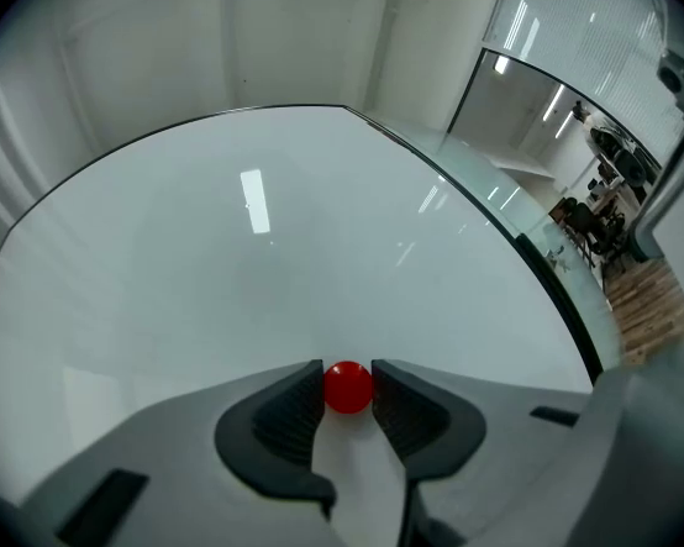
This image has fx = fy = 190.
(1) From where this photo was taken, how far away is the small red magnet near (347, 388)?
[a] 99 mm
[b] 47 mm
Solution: [a]
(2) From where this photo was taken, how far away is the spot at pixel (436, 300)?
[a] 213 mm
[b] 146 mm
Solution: [b]
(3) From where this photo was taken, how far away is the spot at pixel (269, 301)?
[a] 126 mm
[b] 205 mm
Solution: [a]
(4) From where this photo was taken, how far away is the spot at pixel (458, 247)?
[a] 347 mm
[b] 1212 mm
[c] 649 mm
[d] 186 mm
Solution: [d]
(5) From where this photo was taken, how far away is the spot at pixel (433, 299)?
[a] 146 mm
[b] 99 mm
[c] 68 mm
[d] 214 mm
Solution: [a]
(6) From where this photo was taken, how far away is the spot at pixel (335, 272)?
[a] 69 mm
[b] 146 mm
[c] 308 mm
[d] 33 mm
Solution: [b]
